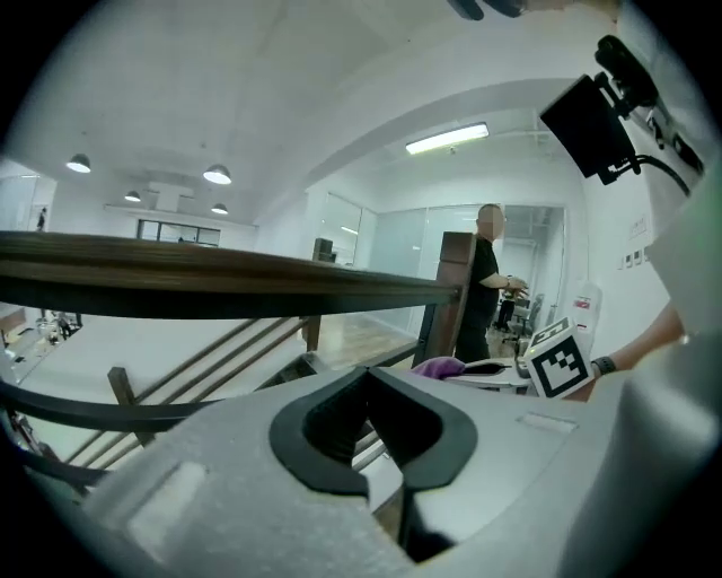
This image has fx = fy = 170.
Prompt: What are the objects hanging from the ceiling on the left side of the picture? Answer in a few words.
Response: Dome-shaped pendant lamps

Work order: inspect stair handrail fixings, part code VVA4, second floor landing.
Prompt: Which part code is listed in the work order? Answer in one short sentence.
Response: The part code is VVA4.

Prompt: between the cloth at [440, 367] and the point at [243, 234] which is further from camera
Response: point at [243, 234]

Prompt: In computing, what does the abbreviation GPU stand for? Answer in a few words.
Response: Graphics processing unit

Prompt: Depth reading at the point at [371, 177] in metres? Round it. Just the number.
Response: 3.4

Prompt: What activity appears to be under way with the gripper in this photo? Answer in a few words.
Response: Holding the gripper near a railing; exact task unclear

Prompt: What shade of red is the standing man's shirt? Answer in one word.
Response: Black

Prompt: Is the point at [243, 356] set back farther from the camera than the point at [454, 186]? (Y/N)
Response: N

